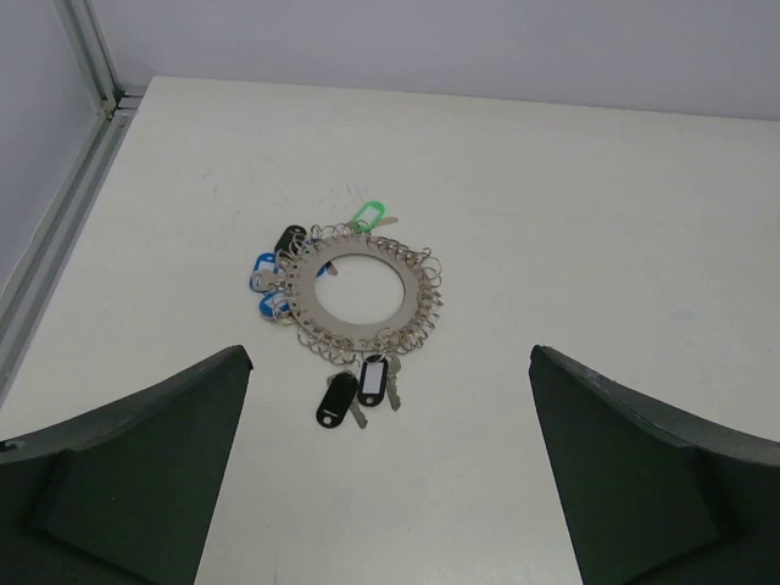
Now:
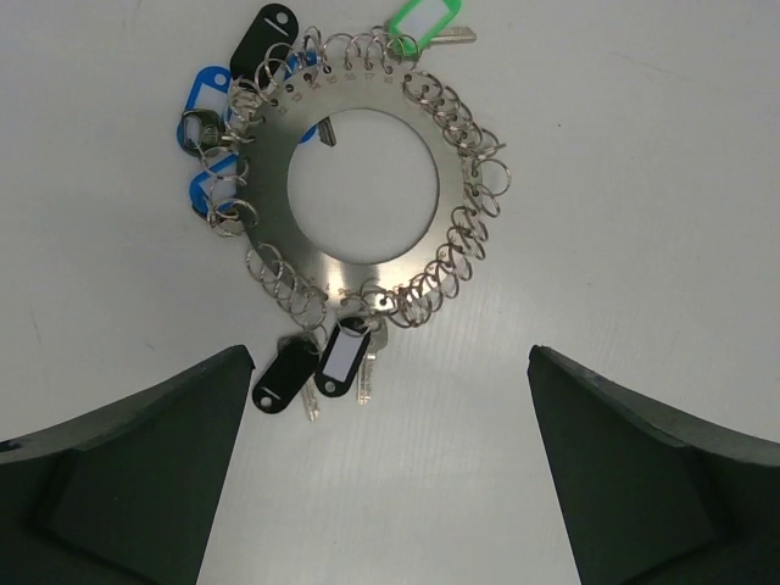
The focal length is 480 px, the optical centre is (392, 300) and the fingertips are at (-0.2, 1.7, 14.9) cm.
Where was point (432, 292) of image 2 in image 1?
[419, 331]
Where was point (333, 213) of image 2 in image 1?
[345, 303]
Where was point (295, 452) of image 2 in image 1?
[356, 455]
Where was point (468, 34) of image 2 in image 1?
[393, 219]
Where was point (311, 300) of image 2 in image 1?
[343, 349]
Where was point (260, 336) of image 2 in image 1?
[315, 381]
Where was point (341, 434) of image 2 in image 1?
[387, 435]
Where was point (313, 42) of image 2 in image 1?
[316, 230]
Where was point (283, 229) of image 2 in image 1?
[317, 315]
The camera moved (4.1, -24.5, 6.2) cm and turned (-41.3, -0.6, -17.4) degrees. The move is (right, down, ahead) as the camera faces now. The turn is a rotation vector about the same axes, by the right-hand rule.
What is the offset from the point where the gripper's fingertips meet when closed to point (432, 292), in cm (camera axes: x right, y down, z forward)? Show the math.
In image 1: (419, 331)
Lens distortion: small
Without the rotation = (419, 331) rotated by (41.3, 0.6, 17.4) degrees = (482, -52)
Disparity in y = -52 - 292 = -344 px
Pixels from centre = -52 - 300 = -352 px
Depth = (focal length · move down - pixels from centre · move ahead) / disparity = (480 · (-24.5) - (-352) · 6.2) / (-344) = (-11760 - (-2182.4)) / (-344) = -9577.6 / (-344) = 27.8 cm
Right of the camera = (x - centre x) · depth / focal length = (432 - 392) · 27.8 / 480 = 2.3 cm
Down from the camera = (y - centre y) · depth / focal length = (292 - 300) · 27.8 / 480 = -0.5 cm
Offset = (right, down, depth) - fingertips = (2.3, -0.5, 27.8) - (-0.2, 1.7, 14.9) = (2.5, -2.2, 12.9) cm
Is that point where the fingertips would close? no
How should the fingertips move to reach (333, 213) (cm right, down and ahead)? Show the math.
In image 1: (345, 303)
Lens distortion: small
Without the rotation = (345, 303) rotated by (41.3, 0.6, 17.4) degrees = (404, -130)
Disparity in y = -130 - 213 = -343 px
Pixels from centre = -130 - 300 = -430 px
Depth = (focal length · move down - pixels from centre · move ahead) / disparity = (480 · (-24.5) - (-430) · 6.2) / (-343) = (-11760 - (-2666)) / (-343) = -9094 / (-343) = 26.5 cm
Right of the camera = (x - centre x) · depth / focal length = (333 - 392) · 26.5 / 480 = -3.3 cm
Down from the camera = (y - centre y) · depth / focal length = (213 - 300) · 26.5 / 480 = -4.8 cm
Offset = (right, down, depth) - fingertips = (-3.3, -4.8, 26.5) - (-0.2, 1.7, 14.9) = (-3.1, -6.5, 11.6) cm
Is that point where the fingertips would close? no
